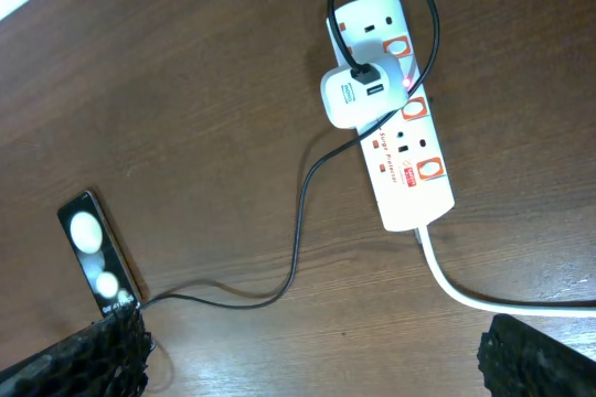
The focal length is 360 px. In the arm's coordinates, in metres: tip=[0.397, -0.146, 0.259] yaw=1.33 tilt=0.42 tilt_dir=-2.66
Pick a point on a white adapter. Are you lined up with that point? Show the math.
White adapter: at (360, 99)
Where the gripper would land: (396, 206)
Gap right in the picture: about -0.028 m
Gap up in the picture: about 0.090 m
Picture right, in the arm's axes = (cos(yaw), sin(yaw)) = (cos(1.33), sin(1.33)) = (0.238, 0.971)
Picture up, in the arm's axes = (-sin(yaw), cos(yaw)) = (-0.971, 0.238)
Move = gap right * picture right + gap up * picture up = -0.028 * (0.238, 0.971) + 0.090 * (-0.971, 0.238) = (-0.094, -0.006) m
Goal = tip + move = (0.397, -0.146) + (-0.094, -0.006) = (0.303, -0.152) m
Distance to move = sqrt((-0.094)^2 + (-0.006)^2) = 0.094 m
Lined up (within 0.02 m)? 0.094 >= 0.02, so no
